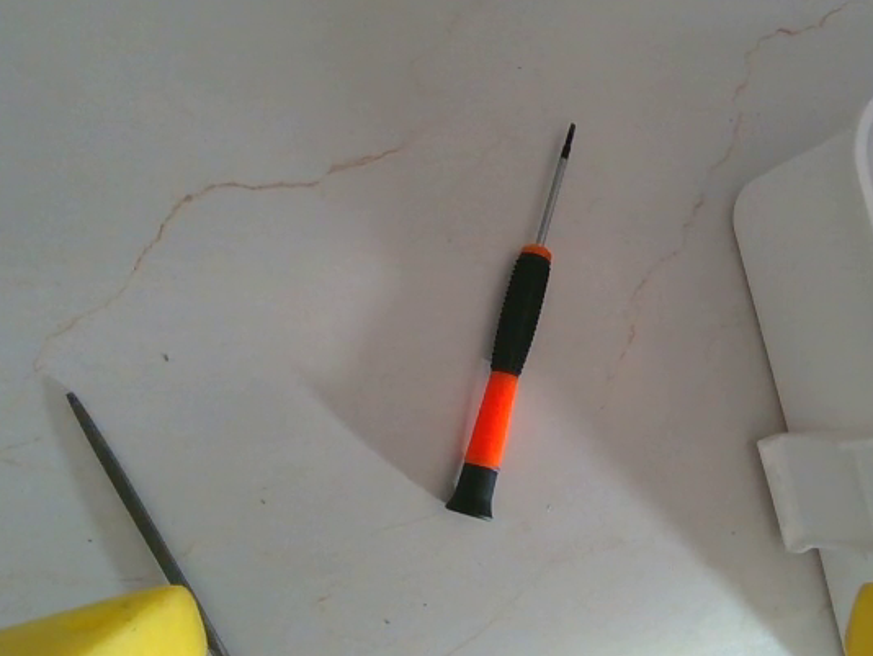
Is a leftward move in the image the correct choice for getting from the case lid at column 823, row 316 to the orange-and-black screwdriver at column 509, row 373?

Yes

Turning the picture a quarter turn clockwise, is the case lid at column 823, row 316 then below or above the orange-and-black screwdriver at column 509, row 373?

Below

